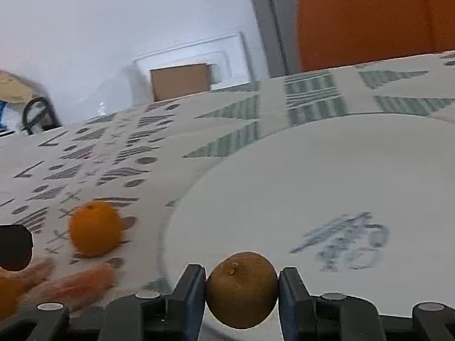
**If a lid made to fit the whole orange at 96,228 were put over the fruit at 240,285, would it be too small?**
no

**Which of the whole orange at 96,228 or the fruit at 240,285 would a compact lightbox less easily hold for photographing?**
the whole orange

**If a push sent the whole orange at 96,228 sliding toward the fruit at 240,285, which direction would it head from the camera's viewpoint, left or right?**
right

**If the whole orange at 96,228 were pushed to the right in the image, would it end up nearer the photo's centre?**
yes

